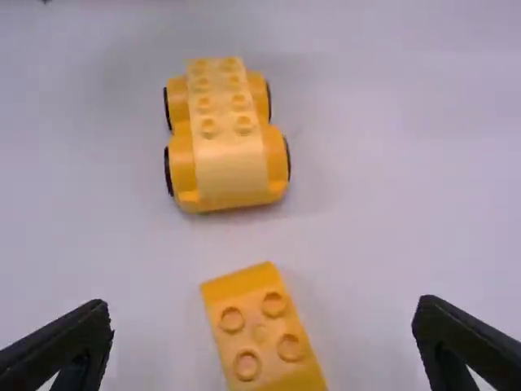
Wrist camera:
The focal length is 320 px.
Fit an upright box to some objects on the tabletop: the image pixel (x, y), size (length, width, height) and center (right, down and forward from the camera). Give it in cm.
- yellow toy brick: [223, 151], [8.2, 5.8, 4.2], [-2.0, -3.2, 17.3] cm

